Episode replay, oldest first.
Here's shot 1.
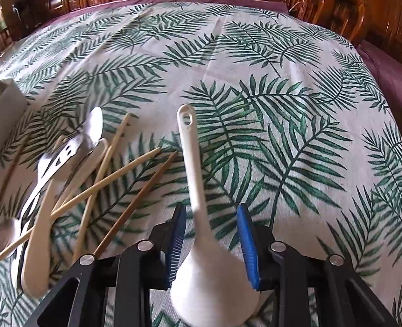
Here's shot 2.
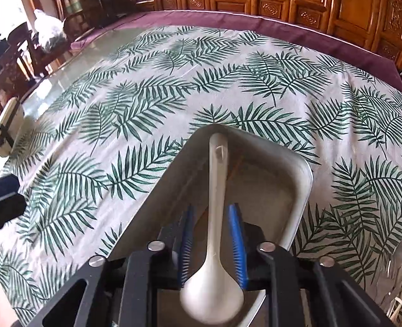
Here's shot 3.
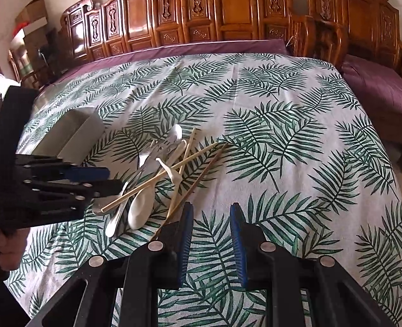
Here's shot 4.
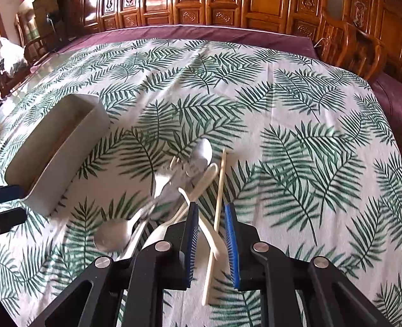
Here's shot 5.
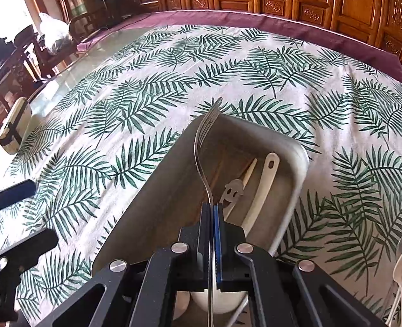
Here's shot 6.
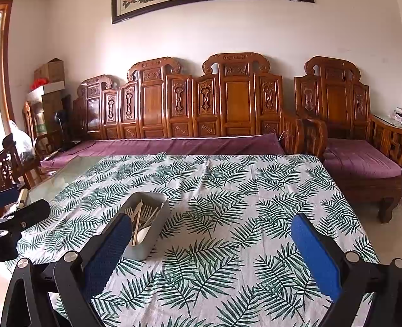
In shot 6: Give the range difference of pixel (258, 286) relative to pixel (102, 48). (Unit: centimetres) Approximately -122.9 cm.
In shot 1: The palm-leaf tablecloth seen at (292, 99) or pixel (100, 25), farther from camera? Farther: pixel (100, 25)
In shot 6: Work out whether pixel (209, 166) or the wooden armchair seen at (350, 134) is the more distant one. The wooden armchair seen at (350, 134) is more distant.
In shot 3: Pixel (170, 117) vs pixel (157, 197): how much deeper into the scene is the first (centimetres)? 11.4 cm.
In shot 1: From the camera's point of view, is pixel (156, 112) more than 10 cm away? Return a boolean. True
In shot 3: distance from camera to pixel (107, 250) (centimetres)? Its depth is about 21.3 cm.
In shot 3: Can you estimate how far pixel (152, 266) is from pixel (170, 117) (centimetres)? They're about 33.0 cm apart.
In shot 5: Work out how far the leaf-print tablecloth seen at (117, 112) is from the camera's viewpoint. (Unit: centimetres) 32.1 cm, roughly.
